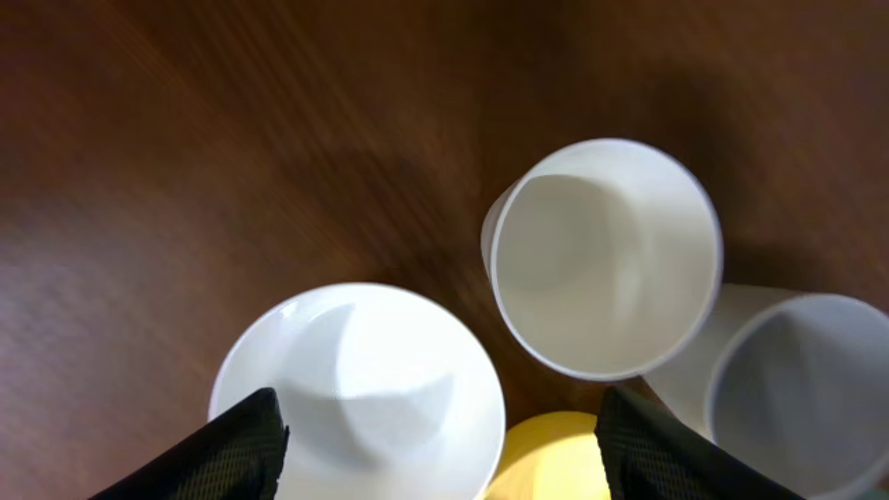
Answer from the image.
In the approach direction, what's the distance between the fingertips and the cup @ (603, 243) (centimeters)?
12.5
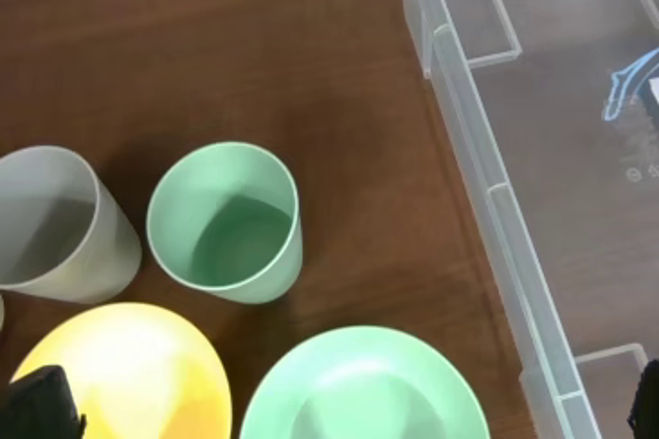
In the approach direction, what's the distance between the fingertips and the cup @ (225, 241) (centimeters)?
24.3
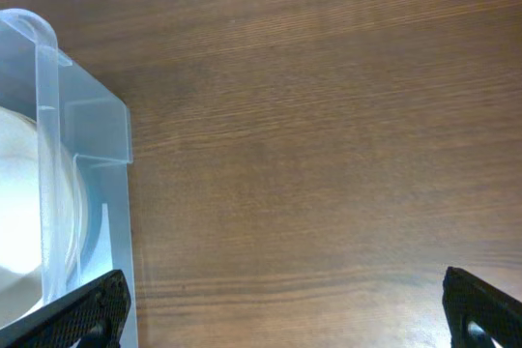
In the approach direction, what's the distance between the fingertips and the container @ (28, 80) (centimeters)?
22.2
